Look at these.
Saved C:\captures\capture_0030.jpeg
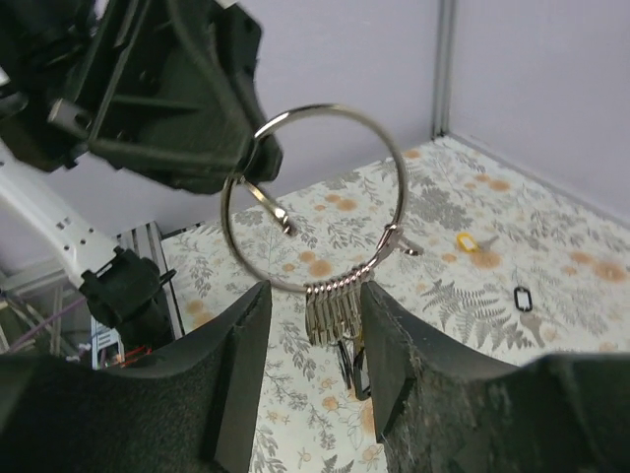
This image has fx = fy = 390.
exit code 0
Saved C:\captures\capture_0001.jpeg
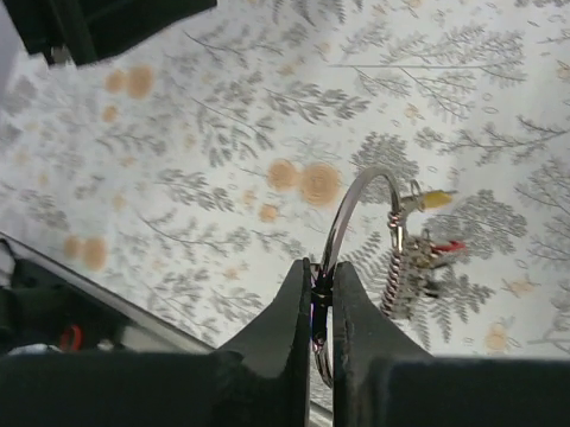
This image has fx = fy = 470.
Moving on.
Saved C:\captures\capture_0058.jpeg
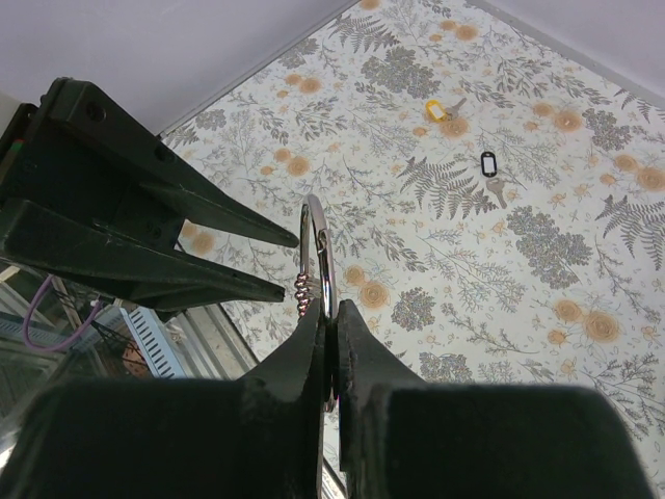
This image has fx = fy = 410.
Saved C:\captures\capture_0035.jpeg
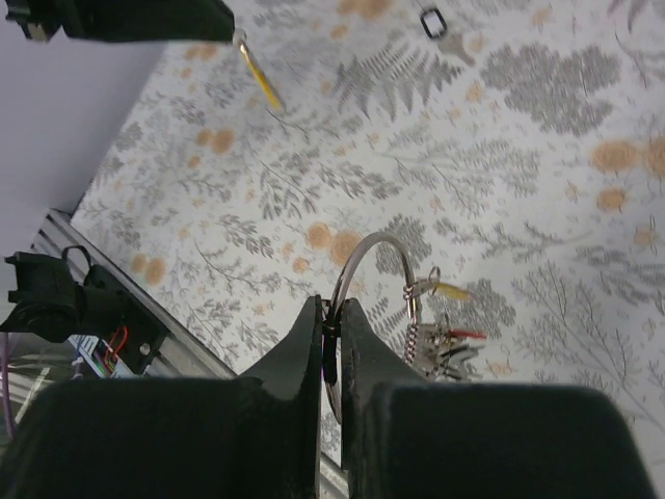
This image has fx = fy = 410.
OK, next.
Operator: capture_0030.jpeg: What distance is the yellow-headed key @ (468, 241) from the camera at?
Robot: 25.4 in
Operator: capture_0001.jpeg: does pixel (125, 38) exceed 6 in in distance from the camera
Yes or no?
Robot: Yes
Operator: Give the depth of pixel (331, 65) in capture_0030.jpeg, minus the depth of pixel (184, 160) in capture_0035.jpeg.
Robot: 7.9 in
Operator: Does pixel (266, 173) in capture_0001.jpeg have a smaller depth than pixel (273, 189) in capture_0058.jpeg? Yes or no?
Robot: Yes
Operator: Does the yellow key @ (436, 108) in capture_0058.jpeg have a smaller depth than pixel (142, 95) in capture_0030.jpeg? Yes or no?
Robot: No
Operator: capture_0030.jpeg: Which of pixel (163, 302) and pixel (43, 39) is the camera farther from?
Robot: Pixel (163, 302)
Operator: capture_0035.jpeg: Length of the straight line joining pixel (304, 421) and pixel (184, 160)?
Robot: 23.7 in
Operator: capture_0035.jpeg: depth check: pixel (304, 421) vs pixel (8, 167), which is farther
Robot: Pixel (8, 167)
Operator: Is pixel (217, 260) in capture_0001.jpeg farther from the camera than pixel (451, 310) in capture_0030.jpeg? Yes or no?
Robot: No
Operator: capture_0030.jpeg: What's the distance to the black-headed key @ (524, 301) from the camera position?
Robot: 21.2 in
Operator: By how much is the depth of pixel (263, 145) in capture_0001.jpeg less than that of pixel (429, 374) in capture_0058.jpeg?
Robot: 2.7 in
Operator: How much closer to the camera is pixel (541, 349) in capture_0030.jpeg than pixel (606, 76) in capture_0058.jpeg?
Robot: 6.8 in
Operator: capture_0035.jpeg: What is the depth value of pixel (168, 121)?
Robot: 24.9 in
